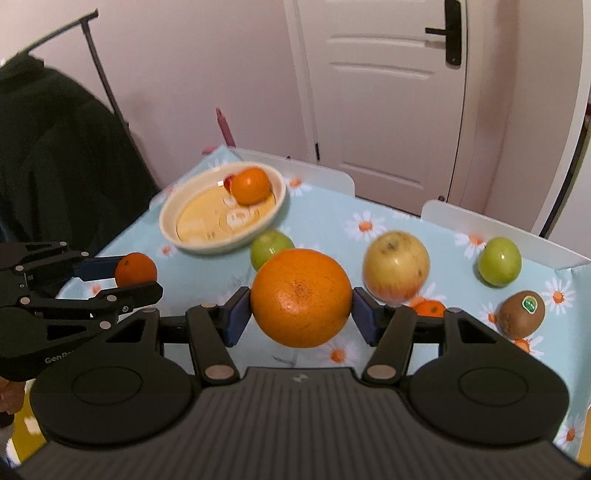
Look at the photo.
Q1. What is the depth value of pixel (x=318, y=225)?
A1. Approx. 0.378 m

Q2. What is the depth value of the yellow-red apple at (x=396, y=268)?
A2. Approx. 0.246 m

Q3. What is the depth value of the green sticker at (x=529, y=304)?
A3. Approx. 0.196 m

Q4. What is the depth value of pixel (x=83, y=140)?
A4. Approx. 0.475 m

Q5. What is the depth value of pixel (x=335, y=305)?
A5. Approx. 0.121 m

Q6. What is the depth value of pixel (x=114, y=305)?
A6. Approx. 0.142 m

